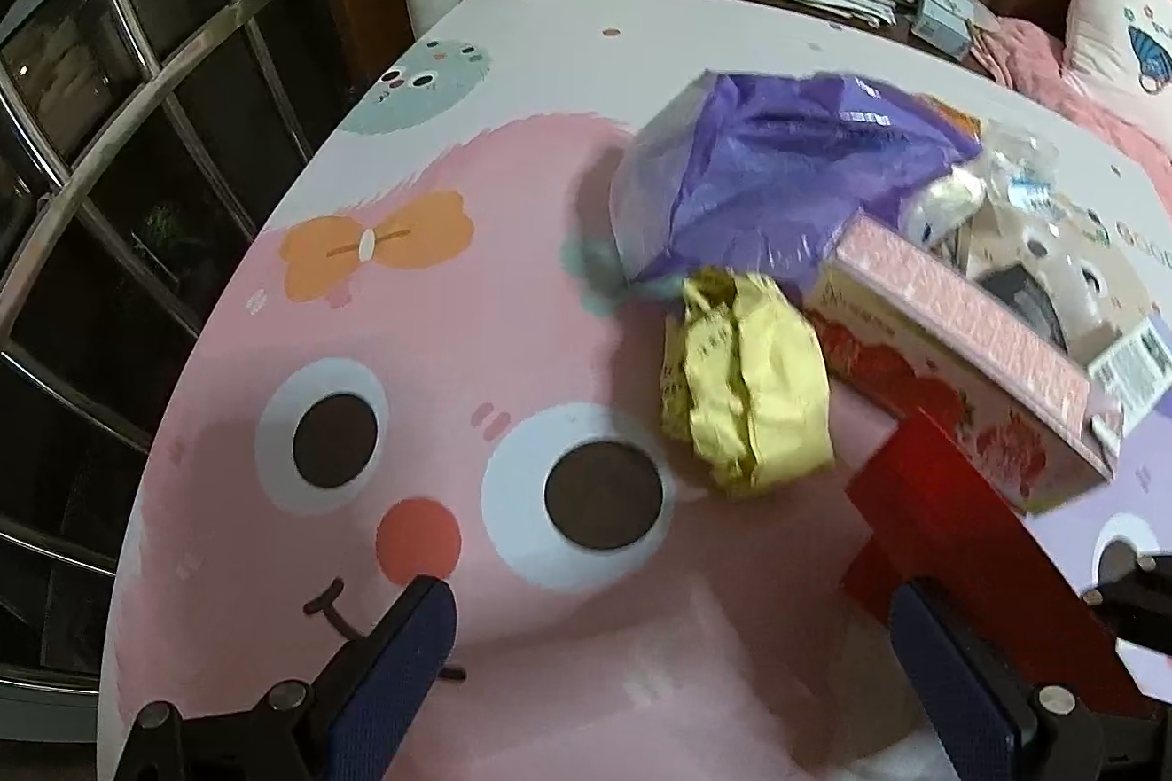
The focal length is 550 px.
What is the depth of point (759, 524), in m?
0.189
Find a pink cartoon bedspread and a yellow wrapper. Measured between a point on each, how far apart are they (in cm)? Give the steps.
Pink cartoon bedspread: pixel (1035, 69), depth ≈ 64.7 cm
Yellow wrapper: pixel (745, 386), depth ≈ 15.4 cm
Difference across the image ≈ 89.6 cm
Depth difference = 64.7 - 15.4 = 49.3 cm
Total distance = √(difference across the image² + depth difference²) = √(89.6² + 49.3²) = 102.3 cm
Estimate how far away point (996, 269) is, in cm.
24.7
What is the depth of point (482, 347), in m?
0.208
